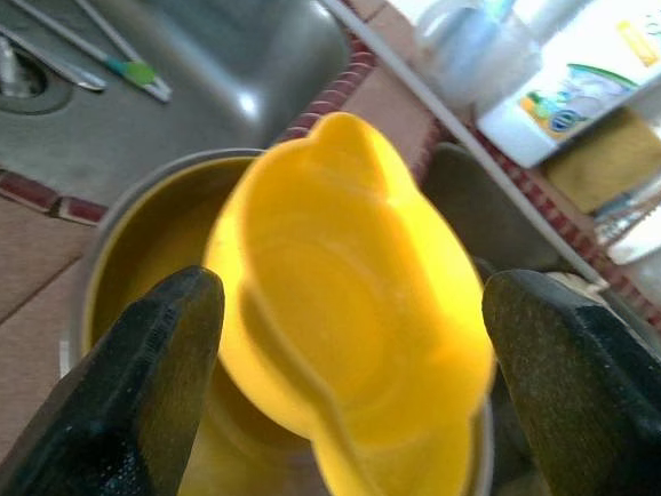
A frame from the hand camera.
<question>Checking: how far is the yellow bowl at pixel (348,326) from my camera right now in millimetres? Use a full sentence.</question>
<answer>Along the camera's viewing axis, the yellow bowl at pixel (348,326) is 198 mm out.</answer>
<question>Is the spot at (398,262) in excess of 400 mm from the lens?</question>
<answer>No</answer>
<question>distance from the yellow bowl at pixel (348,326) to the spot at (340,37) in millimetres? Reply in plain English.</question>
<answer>Straight-line distance, the yellow bowl at pixel (348,326) to the spot at (340,37): 267 mm.</answer>
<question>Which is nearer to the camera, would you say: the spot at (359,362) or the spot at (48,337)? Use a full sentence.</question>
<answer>The nearer to the camera, of the spot at (359,362) and the spot at (48,337), is the spot at (48,337).</answer>
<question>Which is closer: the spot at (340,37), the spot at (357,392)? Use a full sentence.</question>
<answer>Between the spot at (357,392) and the spot at (340,37), the nearer to the camera turns out to be the spot at (357,392).</answer>
